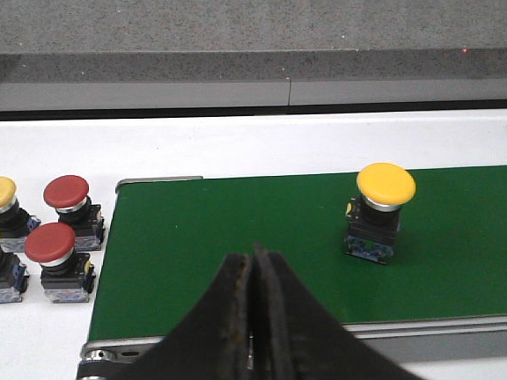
Which direction should the yellow button at x=385, y=183 be nudged, left or right, to bring it sideways toward the red button at x=66, y=192 in the picture?
a) left
b) right
Answer: a
A curtain drawn across the picture starting from the right side would cover which first, the red button at x=66, y=192 or the yellow button at x=385, y=183?
a) the red button
b) the yellow button
Answer: b
